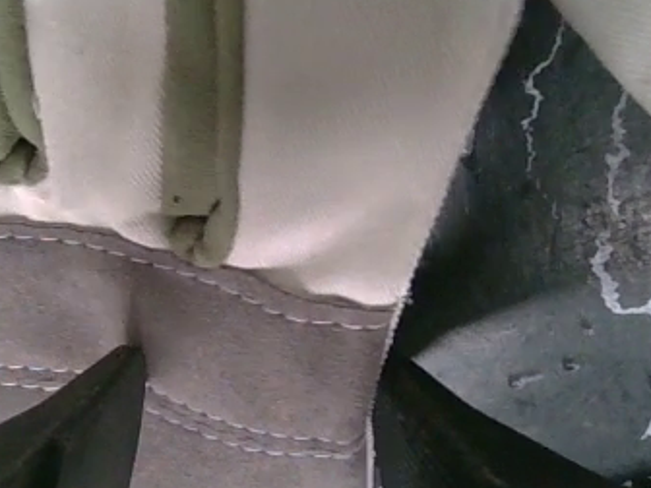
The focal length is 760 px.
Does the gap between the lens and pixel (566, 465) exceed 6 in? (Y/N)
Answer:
N
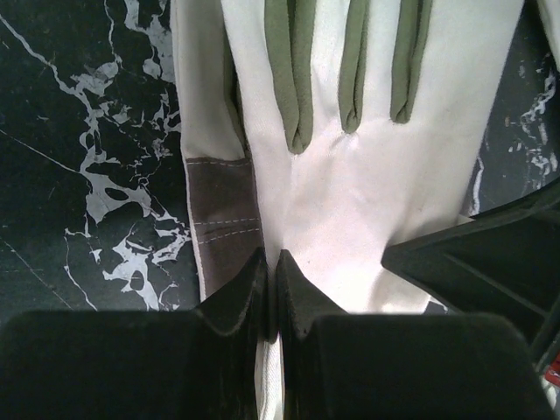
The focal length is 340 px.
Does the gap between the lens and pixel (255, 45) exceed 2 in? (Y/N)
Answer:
Y
